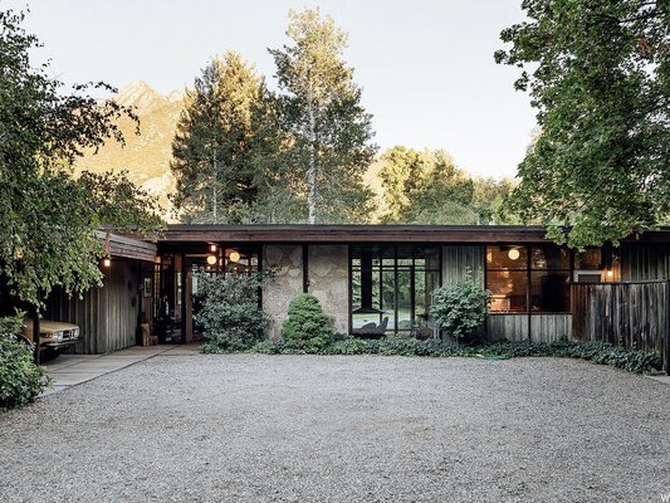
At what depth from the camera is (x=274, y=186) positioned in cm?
2514

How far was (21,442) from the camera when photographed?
553cm

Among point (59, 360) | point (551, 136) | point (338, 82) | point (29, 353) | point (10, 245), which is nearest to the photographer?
point (10, 245)

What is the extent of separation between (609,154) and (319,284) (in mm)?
7322

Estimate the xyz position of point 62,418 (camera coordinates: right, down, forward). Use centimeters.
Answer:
(-316, 193, 658)

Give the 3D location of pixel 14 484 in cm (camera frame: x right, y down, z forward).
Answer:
(-241, 176, 427)

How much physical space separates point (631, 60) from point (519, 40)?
1.80m

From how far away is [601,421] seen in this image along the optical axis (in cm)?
631

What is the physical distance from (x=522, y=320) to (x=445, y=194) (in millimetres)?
18929

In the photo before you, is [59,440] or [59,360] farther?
[59,360]

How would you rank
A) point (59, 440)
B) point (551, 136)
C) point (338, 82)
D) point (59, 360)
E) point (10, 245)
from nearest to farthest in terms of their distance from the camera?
1. point (10, 245)
2. point (59, 440)
3. point (551, 136)
4. point (59, 360)
5. point (338, 82)

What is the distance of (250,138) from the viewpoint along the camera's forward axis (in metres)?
26.7

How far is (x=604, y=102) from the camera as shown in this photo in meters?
8.60

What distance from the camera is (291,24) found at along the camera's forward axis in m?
24.1

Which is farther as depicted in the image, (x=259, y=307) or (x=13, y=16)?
(x=259, y=307)

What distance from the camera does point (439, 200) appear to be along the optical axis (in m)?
31.8

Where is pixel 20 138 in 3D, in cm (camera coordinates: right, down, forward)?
(-268, -96, 484)

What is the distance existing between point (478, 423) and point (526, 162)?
5218 millimetres

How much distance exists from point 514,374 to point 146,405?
6.11 meters

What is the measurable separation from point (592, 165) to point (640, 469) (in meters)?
5.37

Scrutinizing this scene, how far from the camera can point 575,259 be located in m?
13.7

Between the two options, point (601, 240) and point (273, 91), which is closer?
point (601, 240)

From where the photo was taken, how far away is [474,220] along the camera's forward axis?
30125mm
